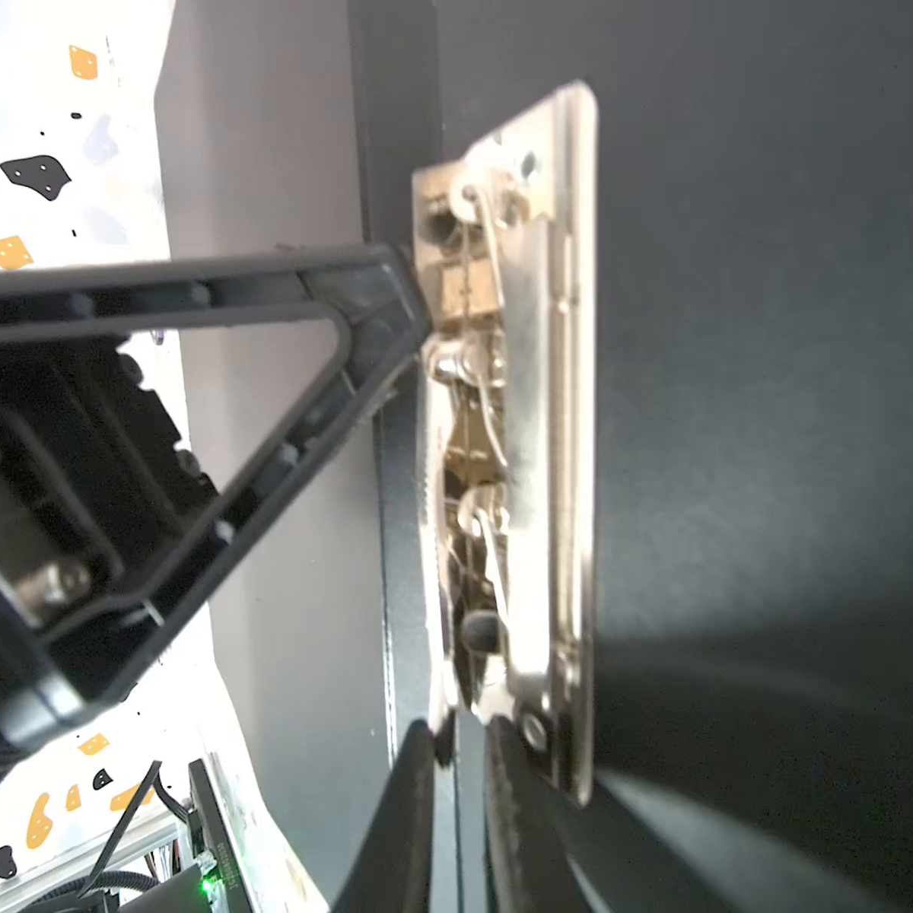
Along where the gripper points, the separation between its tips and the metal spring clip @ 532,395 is 1.2 centimetres.
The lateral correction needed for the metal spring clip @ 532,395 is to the right.
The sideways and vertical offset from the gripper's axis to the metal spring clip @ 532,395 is 1.2 centimetres right and 5.9 centimetres up.
